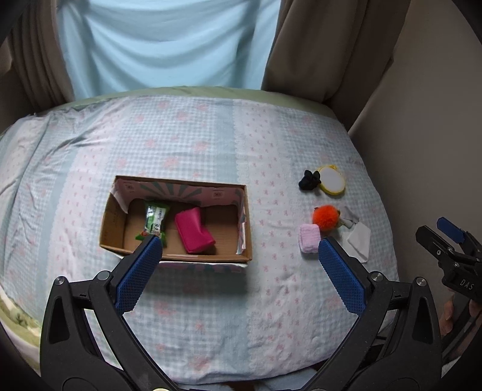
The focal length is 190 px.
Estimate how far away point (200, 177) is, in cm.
52.0
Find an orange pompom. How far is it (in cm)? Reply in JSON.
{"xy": [327, 215], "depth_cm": 44.8}
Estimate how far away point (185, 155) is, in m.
0.549
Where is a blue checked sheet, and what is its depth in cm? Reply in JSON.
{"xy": [210, 325], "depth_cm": 32.1}
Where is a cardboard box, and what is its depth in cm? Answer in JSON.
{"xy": [223, 202], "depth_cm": 46.6}
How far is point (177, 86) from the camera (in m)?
0.747
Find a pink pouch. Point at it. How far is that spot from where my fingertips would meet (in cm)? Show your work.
Where the fingertips would meet: at (241, 232), depth ≈ 13.1 cm
Pink pouch: at (196, 238), depth ≈ 38.8 cm
Ahead = object depth − fingertip depth = 38.8 − 13.1 = 25.7 cm
Right of the fingertips ≈ -9.8 cm
Down from the fingertips ≈ 8.4 cm
Straight-line distance = √(ahead² + right² + down²) = √(25.7² + (-9.8)² + 8.4²) = 28.8 cm
